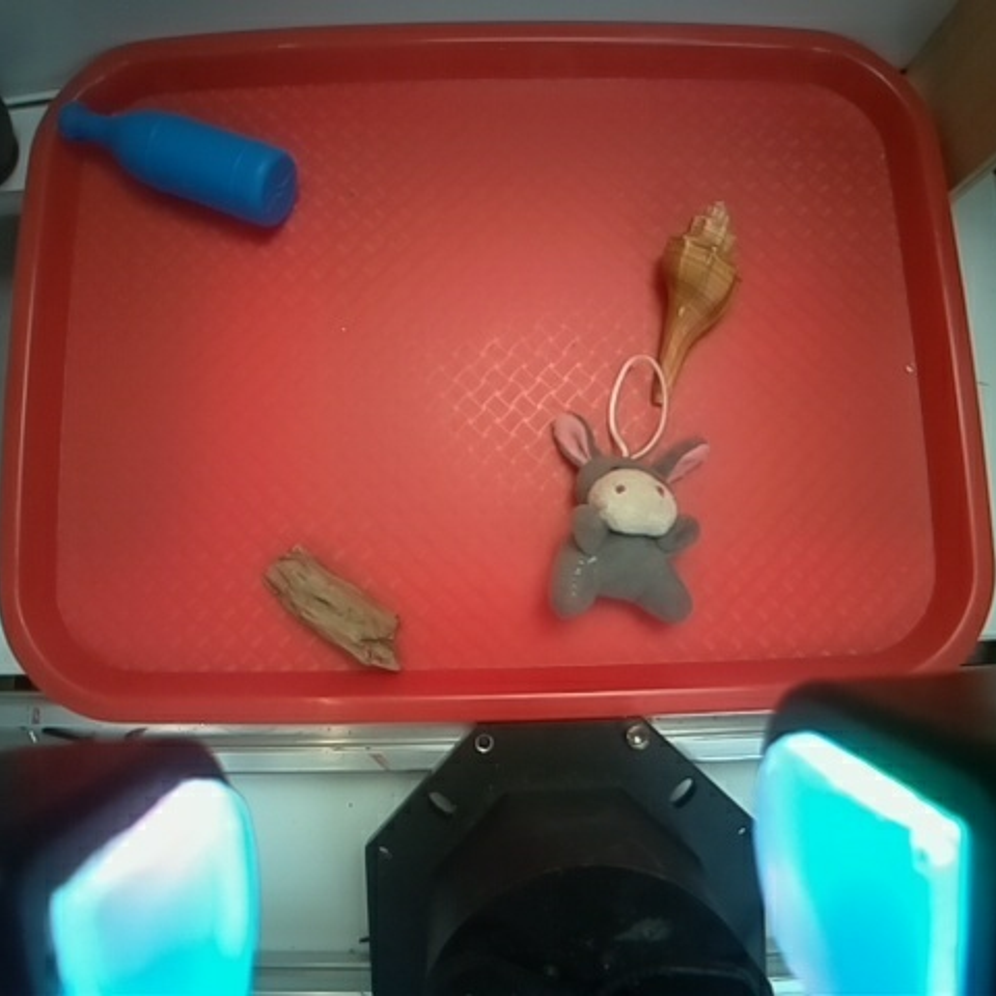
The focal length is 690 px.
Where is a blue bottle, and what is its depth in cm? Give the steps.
Position in the image: (183, 160)
Opposite edges: (165, 193), (191, 118)
Size in the image = √((191 − 165)² + (193 − 118)²) = 79 px
Real size ≈ 3.3 cm
Depth = focal length × real size / size in the image = 690 × 3.3 / 79 = 28.8 cm
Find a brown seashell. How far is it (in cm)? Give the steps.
Position in the image: (694, 283)
Opposite edges: (666, 294), (730, 296)
Size in the image = √((730 − 666)² + (296 − 294)²) = 64 px
Real size ≈ 2.6 cm
Depth = focal length × real size / size in the image = 690 × 2.6 / 64 = 28.0 cm
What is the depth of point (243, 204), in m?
0.28
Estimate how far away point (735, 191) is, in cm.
29.5
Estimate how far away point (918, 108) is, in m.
0.29
